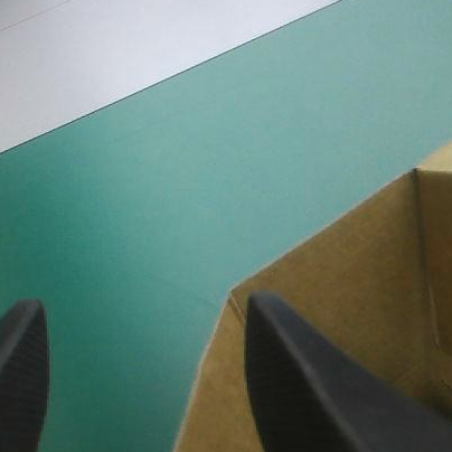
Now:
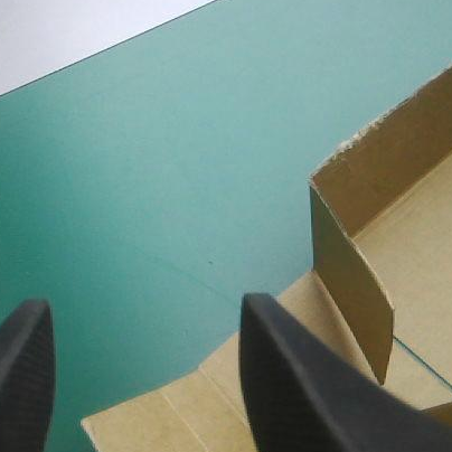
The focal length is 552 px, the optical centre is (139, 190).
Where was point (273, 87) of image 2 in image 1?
[310, 125]
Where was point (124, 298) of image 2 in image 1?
[164, 334]
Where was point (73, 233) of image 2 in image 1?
[112, 268]
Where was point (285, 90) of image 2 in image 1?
[322, 127]
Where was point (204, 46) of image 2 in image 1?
[240, 85]
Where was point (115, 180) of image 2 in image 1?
[154, 216]
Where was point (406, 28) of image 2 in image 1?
[443, 66]
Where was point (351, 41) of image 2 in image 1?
[388, 80]
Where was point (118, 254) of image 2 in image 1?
[157, 290]
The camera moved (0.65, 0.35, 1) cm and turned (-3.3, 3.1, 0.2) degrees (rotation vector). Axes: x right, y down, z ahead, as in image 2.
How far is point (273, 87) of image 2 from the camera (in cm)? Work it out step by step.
In image 1: (310, 125)
Lens distortion: small
Without the rotation = (310, 125) rotated by (3.3, -3.1, -0.2) degrees = (279, 93)
Disparity in x = 279 - 273 = 6 px, too small to triangulate
Depth by eye ~ 46.5 cm
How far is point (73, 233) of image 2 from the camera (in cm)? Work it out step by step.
In image 1: (112, 268)
Lens distortion: small
Without the rotation = (112, 268) rotated by (3.3, -3.1, -0.2) degrees = (82, 236)
Disparity in x = 82 - 73 = 9 px, too small to triangulate
Depth by eye ~ 42.3 cm
